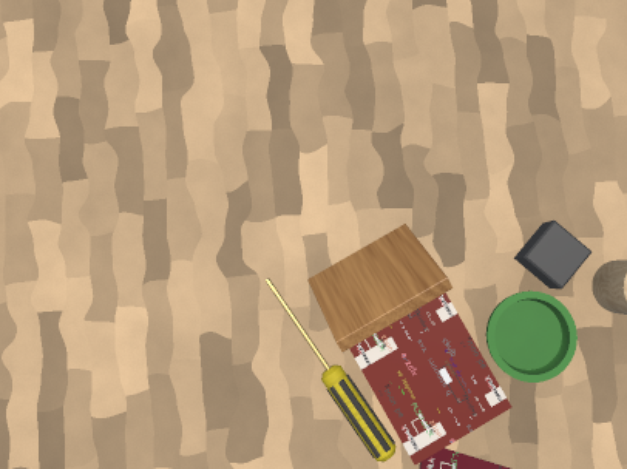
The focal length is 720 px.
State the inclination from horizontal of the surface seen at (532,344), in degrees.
0 degrees.
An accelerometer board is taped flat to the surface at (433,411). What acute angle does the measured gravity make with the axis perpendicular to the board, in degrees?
0 degrees.
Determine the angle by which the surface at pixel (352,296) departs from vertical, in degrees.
36 degrees.
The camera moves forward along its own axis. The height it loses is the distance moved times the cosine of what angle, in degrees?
4 degrees.
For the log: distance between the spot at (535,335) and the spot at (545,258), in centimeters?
6 cm.
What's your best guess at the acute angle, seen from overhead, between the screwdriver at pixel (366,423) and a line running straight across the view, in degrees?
55 degrees.
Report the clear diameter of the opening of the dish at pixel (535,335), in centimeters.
5 cm.
